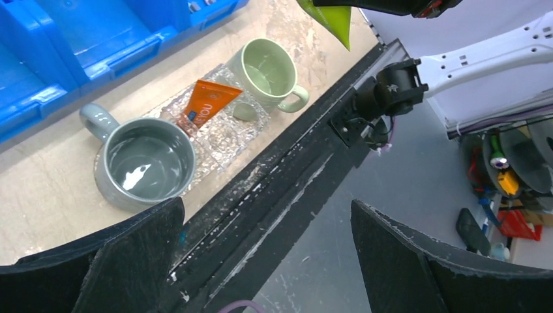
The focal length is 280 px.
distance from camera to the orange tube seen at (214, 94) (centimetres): 28.6
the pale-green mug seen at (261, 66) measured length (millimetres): 130
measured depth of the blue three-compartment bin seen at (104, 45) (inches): 14.4
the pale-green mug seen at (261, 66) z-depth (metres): 0.446
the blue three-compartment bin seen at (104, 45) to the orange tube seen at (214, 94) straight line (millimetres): 201
